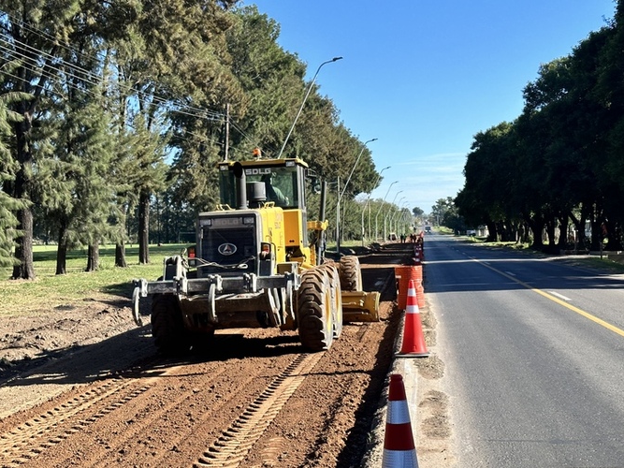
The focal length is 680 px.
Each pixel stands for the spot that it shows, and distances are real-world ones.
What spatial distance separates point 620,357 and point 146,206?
34.6 metres

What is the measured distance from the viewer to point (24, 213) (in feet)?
88.8

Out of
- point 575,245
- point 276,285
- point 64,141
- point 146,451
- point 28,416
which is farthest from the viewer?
point 575,245

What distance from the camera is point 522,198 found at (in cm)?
5481

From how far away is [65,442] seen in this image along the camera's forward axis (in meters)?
6.36

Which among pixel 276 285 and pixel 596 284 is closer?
pixel 276 285

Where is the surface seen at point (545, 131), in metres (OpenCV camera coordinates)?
(15.92, -6.98, 46.03)

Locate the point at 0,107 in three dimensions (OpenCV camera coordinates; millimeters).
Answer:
(-10612, -4319, 23069)

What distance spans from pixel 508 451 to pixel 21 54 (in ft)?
78.0

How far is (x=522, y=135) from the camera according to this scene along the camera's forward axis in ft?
160

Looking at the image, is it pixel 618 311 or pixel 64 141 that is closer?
pixel 618 311

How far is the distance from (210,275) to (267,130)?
1647 inches

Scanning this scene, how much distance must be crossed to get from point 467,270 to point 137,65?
20.9 metres

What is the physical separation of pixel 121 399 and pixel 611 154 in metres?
26.5

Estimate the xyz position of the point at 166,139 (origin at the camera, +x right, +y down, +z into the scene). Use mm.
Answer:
(-8062, -5195, 37392)

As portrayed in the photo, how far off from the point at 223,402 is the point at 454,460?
3.15m

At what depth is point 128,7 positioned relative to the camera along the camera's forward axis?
24076 millimetres

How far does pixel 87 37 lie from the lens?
2768 centimetres

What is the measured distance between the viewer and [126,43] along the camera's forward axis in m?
28.2

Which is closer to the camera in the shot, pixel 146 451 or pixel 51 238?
pixel 146 451

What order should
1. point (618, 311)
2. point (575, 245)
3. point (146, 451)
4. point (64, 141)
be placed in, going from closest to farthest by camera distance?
1. point (146, 451)
2. point (618, 311)
3. point (64, 141)
4. point (575, 245)

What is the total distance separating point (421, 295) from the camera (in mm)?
16182

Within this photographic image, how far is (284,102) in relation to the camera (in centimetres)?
5322
